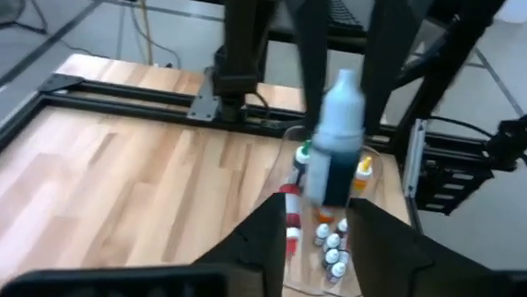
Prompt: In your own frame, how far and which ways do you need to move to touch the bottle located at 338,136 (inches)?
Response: Right by 0.2 inches; up by 1.1 inches; back by 0.2 inches.

